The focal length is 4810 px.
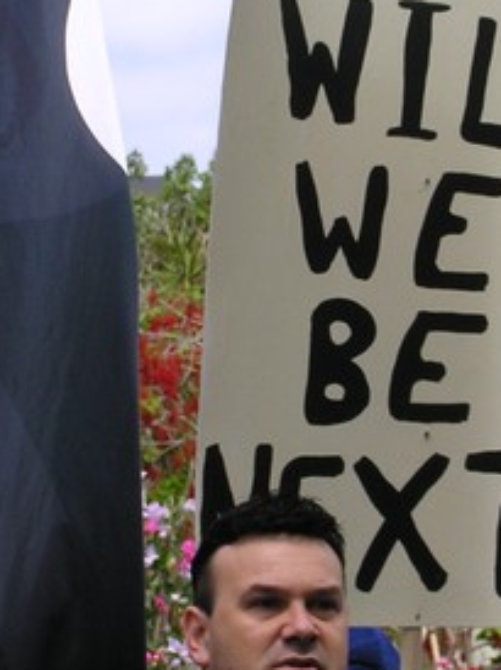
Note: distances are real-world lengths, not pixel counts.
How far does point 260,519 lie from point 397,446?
169 cm

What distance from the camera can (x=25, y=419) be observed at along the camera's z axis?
801 cm

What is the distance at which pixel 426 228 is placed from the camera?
8745mm

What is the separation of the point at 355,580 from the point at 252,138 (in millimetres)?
864

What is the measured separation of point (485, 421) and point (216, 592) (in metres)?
1.91

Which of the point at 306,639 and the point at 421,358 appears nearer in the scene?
the point at 306,639

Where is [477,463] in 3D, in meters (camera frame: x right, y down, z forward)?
(0.40, 0.23, 8.48)

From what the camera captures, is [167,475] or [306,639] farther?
[167,475]

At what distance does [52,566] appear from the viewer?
7.92 metres

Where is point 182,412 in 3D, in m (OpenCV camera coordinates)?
(-0.50, 0.56, 35.24)

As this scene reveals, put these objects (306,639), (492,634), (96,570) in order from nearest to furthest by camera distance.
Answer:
(306,639), (96,570), (492,634)

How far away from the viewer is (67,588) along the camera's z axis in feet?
26.1

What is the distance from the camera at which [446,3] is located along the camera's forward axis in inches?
350

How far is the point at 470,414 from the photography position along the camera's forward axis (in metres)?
8.56

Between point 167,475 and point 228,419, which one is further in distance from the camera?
point 167,475

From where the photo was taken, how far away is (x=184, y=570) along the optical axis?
18698 mm

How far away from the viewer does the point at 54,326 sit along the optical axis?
323 inches

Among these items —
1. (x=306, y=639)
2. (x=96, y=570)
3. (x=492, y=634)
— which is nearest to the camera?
(x=306, y=639)

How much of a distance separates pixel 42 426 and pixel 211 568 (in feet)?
4.20

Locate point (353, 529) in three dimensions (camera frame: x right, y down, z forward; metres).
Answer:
(0.18, 0.34, 8.33)

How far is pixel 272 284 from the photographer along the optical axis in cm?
854

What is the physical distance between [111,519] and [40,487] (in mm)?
202

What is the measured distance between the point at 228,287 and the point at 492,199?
606mm
